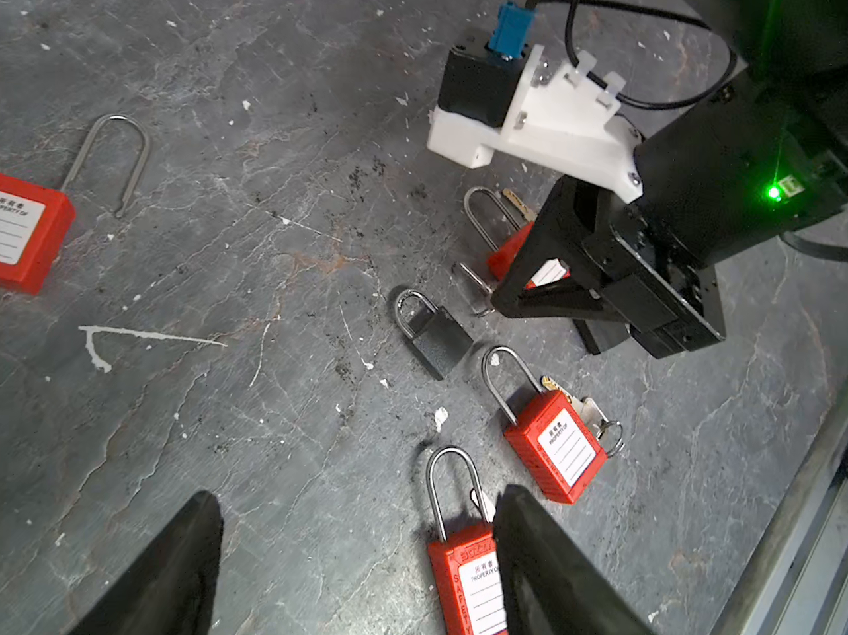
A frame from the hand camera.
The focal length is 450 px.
Prompt: Cropping in from just one edge, from which edge, top or bottom, would the red padlock located at (556, 446) survive longer than the small dark padlock located at (442, 341)?
Response: top

Prompt: If this image were a map with north pointing up, which of the small dark padlock located at (442, 341) or the red padlock located at (556, 446) would lie further north?
Response: the small dark padlock

